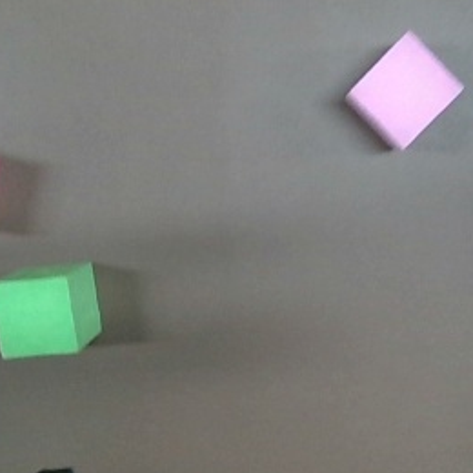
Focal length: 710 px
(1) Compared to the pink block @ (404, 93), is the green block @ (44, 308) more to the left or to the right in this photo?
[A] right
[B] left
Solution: [B]
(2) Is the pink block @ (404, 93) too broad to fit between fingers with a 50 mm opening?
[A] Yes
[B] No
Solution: [A]
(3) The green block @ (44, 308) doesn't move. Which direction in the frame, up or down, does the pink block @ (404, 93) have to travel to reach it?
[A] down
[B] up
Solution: [A]
